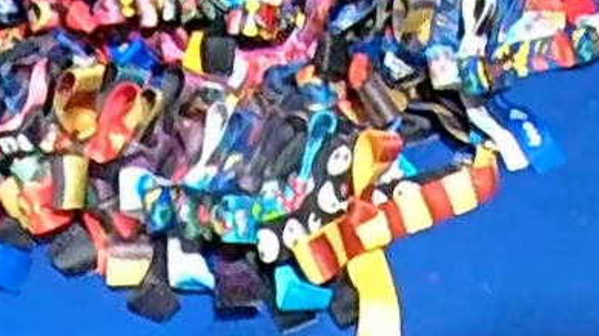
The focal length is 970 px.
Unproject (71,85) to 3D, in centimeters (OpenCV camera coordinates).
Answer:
(-11.6, -4.2, 49.3)

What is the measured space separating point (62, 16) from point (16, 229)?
13.9 centimetres

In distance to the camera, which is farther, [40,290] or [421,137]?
[421,137]

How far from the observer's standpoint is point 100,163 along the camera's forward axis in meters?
0.50

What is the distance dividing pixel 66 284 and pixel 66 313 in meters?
0.02

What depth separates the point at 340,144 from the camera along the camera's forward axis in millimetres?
479

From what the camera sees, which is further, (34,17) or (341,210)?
(34,17)

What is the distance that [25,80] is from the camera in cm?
54.2

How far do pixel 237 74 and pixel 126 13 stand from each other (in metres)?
0.08

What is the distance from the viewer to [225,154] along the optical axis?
49.6cm

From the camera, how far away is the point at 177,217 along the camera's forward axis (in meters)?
0.46

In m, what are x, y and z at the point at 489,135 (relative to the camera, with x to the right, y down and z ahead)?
(0.103, -0.018, 0.521)

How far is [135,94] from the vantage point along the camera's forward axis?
511mm

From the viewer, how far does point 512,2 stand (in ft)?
1.82

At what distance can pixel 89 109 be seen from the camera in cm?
52.0

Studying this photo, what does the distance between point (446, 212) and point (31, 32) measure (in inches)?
10.23

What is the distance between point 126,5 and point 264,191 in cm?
16.1

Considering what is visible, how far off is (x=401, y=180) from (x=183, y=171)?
4.47 inches

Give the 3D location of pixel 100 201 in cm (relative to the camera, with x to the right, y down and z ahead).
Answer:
(-9.6, 1.6, 47.1)

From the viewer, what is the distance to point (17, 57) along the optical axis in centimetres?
54.7

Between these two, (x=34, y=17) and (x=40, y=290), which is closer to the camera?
(x=40, y=290)
